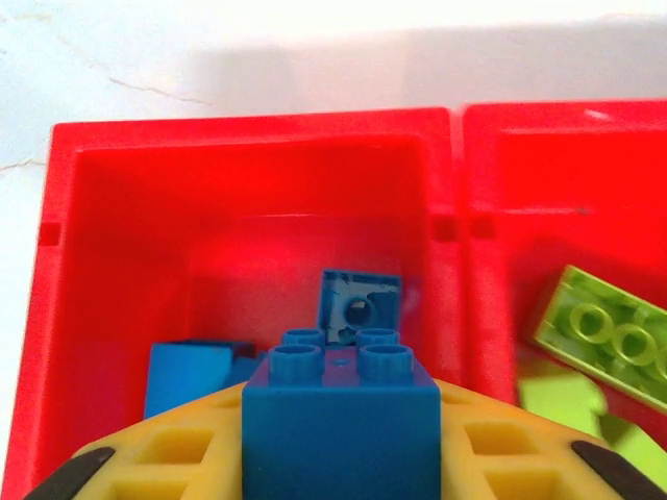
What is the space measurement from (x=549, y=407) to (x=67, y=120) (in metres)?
0.252

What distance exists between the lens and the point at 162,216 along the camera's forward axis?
0.162 m

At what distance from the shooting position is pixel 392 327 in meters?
0.161

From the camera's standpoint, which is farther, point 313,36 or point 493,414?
point 313,36

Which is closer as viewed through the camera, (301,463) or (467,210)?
(301,463)

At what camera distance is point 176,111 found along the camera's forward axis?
0.685ft

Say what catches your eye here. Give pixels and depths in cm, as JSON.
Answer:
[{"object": "green lego", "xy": [610, 335], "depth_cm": 15.0}, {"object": "tray", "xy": [250, 127], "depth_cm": 11.9}, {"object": "blue lego", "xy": [339, 411], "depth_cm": 6.4}]

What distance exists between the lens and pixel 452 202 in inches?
4.27

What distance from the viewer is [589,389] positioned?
0.116m

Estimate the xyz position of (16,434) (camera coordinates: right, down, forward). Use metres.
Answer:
(-0.087, 0.051, 0.111)

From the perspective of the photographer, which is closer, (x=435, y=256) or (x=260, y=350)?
(x=435, y=256)

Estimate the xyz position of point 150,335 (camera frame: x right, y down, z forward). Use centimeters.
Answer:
(-7.2, 3.4, 16.0)

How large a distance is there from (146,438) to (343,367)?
3.5cm

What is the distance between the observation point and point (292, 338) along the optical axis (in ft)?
0.285

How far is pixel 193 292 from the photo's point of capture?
0.188m

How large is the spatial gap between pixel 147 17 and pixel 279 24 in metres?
0.074

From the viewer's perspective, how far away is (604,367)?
14.9 cm
